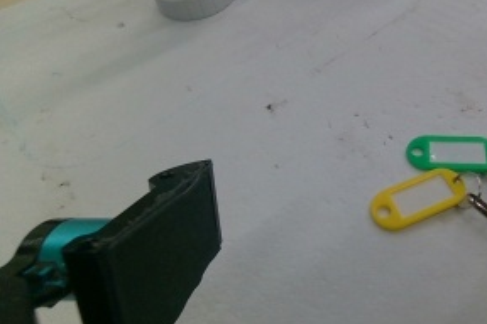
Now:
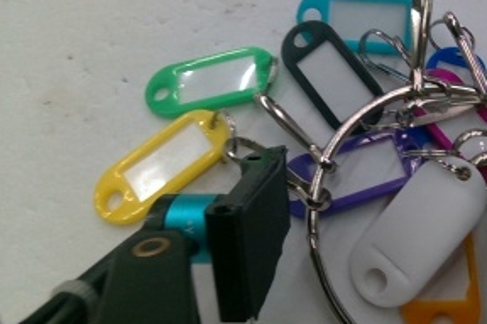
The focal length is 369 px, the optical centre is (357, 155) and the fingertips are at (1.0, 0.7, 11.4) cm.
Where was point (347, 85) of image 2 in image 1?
out of view
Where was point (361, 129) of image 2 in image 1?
out of view
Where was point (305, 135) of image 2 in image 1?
out of view
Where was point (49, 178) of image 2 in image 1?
[339, 186]
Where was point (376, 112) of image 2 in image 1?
out of view
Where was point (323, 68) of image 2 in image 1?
out of view
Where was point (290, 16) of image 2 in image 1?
out of view
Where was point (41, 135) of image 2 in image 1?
[336, 159]
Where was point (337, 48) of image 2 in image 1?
out of view
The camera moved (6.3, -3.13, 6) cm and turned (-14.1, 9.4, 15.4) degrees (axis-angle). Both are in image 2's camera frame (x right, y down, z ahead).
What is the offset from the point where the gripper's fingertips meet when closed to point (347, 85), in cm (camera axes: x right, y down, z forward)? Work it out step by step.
In image 1: out of view, so can't triangulate
Estimated depth ≈ 12.7 cm
Right of the camera = (x - centre x) × depth / focal length = (347 - 357) × 12.7 / 369 = -0.3 cm
Down from the camera = (y - centre y) × depth / focal length = (85 - 155) × 12.7 / 369 = -2.4 cm
From the fingertips = (right, down, depth) - fingertips = (-0.3, -2.4, 12.7) - (1.0, 0.7, 11.4) = (-1.3, -3.1, 1.3) cm
Between the fingers? no
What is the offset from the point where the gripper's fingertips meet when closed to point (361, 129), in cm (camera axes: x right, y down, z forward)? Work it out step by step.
In image 1: out of view, so can't triangulate
Estimated depth ≈ 12.0 cm
Right of the camera = (x - centre x) × depth / focal length = (361 - 357) × 12.0 / 369 = 0.1 cm
Down from the camera = (y - centre y) × depth / focal length = (129 - 155) × 12.0 / 369 = -0.8 cm
From the fingertips = (right, down, depth) - fingertips = (0.1, -0.8, 12.0) - (1.0, 0.7, 11.4) = (-0.9, -1.5, 0.6) cm
Between the fingers? maybe
